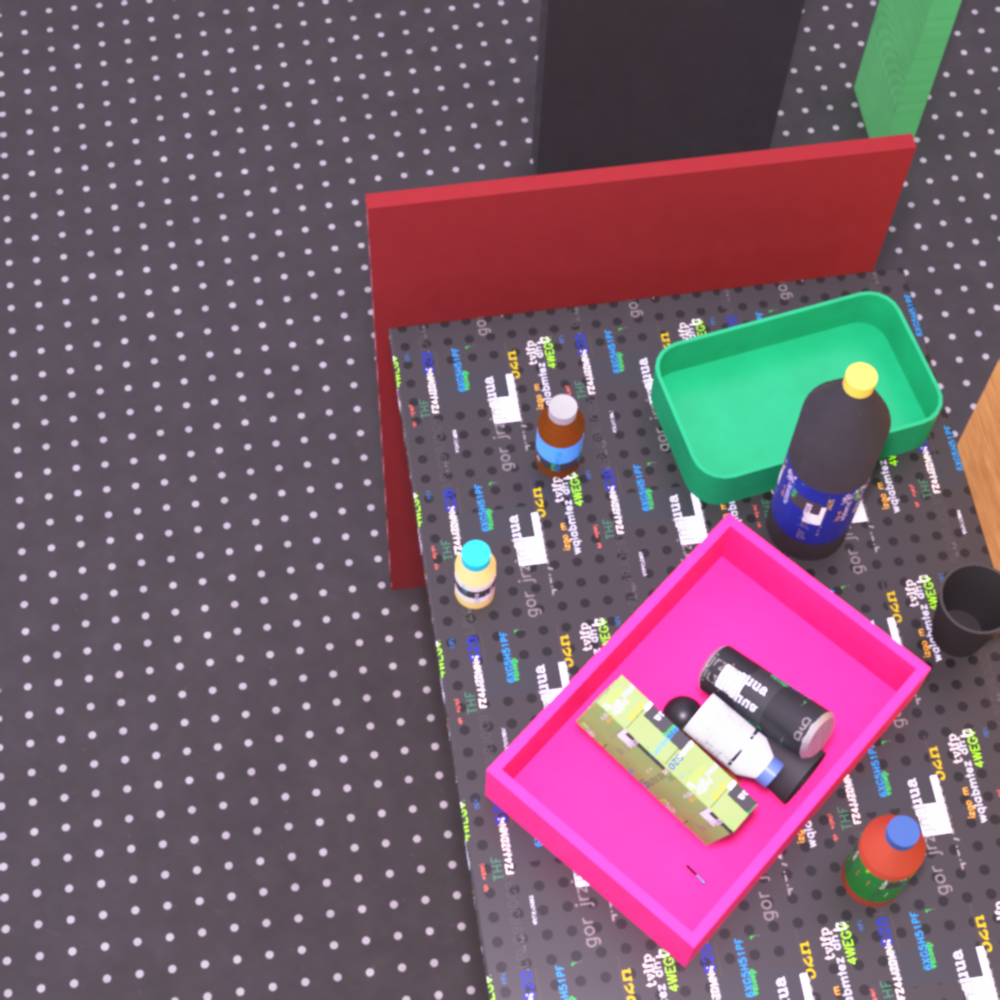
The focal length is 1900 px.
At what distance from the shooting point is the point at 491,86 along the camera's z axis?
11.353ft

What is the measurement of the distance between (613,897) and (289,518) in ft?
4.371

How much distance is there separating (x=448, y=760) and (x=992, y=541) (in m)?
0.867

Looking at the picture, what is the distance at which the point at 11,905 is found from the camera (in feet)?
9.007

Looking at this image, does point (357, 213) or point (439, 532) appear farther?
point (357, 213)

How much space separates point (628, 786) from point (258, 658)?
1135 mm

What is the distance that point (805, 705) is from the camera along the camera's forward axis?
72.10 inches

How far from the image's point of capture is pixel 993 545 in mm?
2586

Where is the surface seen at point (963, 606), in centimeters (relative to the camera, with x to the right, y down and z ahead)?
(49.1, 11.3, 200.7)

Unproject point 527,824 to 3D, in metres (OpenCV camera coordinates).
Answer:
(0.027, 0.321, 1.877)

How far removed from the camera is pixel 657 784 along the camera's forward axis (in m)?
1.844

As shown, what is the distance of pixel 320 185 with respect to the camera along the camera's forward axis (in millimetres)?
3349

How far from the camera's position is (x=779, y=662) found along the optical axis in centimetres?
198.3

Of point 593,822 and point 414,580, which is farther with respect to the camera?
point 414,580

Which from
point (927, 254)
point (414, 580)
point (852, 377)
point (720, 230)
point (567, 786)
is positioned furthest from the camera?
point (927, 254)

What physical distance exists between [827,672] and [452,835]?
980 millimetres

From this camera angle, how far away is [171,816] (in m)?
2.812
